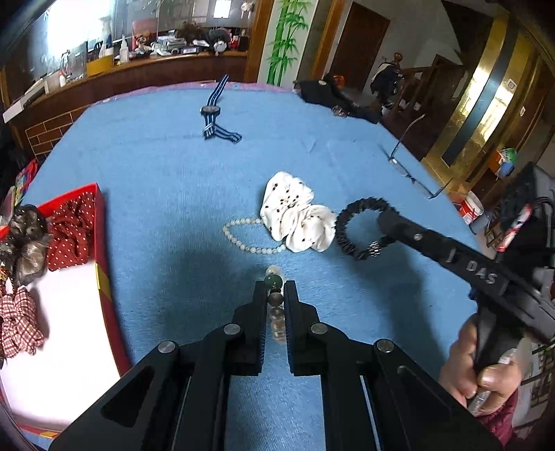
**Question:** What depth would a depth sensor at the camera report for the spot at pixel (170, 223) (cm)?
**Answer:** 21.2 cm.

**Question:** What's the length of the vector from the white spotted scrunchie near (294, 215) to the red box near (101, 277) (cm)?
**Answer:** 19.7 cm.

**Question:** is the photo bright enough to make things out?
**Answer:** yes, it's well lit

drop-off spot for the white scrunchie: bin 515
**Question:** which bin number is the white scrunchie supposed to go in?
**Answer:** it should go in bin 515.

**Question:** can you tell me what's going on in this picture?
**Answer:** a black gripper reaches over a blue-covered table with a few hair accessories and beads on it, next to a box of scrunchies, with a hand at the right side.

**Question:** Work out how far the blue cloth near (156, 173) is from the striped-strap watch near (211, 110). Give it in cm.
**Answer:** 19.4 cm.

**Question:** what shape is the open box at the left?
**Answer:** rectangular

